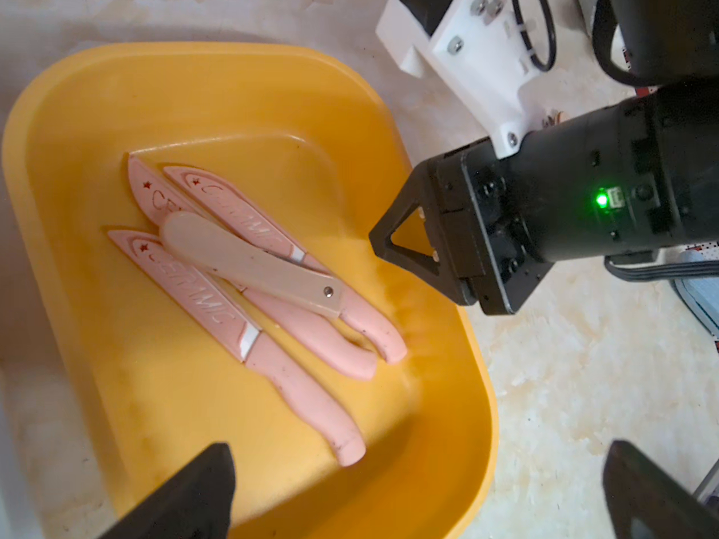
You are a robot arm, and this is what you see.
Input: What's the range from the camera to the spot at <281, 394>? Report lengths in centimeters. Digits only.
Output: 22.9
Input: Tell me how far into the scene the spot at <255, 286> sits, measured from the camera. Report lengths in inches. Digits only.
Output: 8.9
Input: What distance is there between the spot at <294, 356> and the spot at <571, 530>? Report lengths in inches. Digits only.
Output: 10.4
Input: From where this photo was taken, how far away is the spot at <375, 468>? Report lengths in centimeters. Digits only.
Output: 24.4
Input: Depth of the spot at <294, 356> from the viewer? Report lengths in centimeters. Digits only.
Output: 23.7
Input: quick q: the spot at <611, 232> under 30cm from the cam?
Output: yes
